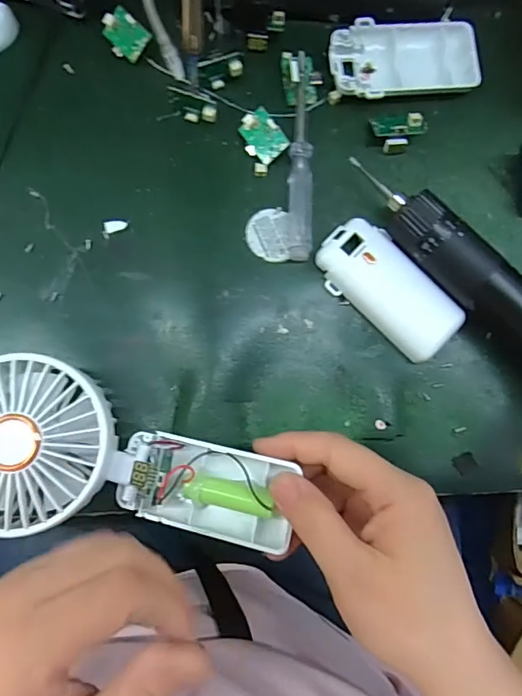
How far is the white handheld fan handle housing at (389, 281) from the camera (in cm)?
29.4
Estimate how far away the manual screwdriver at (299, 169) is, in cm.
30.5
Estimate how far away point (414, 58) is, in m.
0.306
